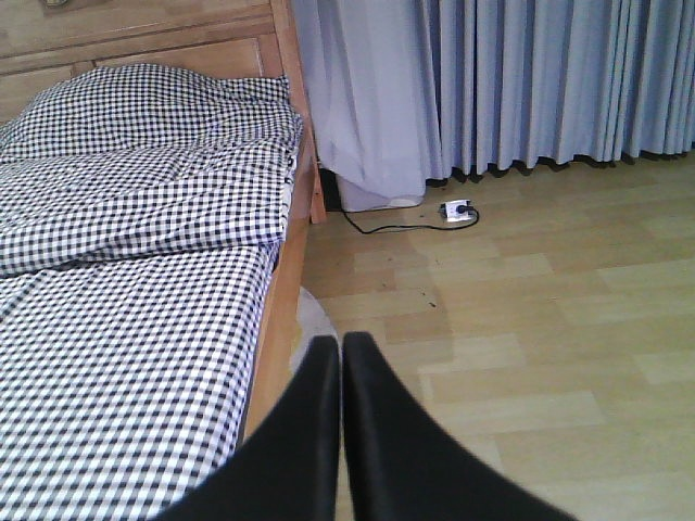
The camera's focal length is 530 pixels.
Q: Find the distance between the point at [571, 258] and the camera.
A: Around 173.2 cm.
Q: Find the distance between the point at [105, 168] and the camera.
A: Around 132.8 cm.
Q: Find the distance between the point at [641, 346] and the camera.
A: Around 136.5 cm.
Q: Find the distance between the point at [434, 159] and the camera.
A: Around 222.8 cm.
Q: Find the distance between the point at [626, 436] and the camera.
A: Around 115.4 cm.
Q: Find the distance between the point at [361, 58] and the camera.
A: Around 192.6 cm.
